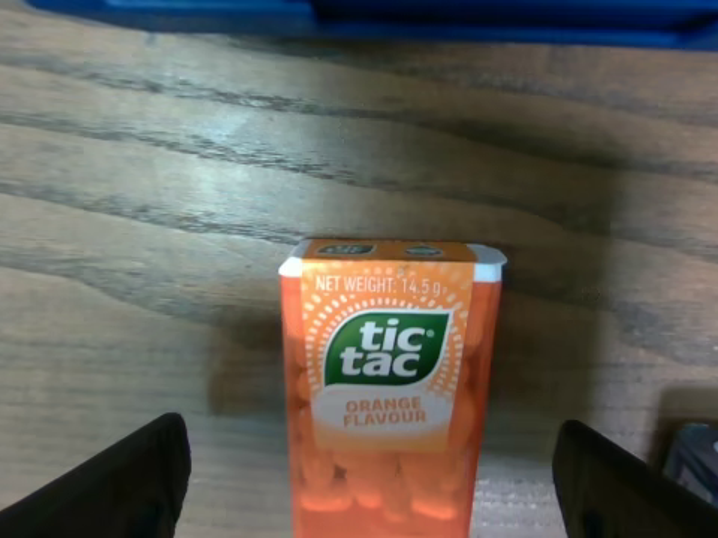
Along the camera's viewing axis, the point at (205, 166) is 0.09 m out.
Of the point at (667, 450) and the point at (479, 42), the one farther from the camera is the point at (667, 450).
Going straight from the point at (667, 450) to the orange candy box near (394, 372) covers 0.07 m.
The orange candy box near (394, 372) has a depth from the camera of 0.09 m.
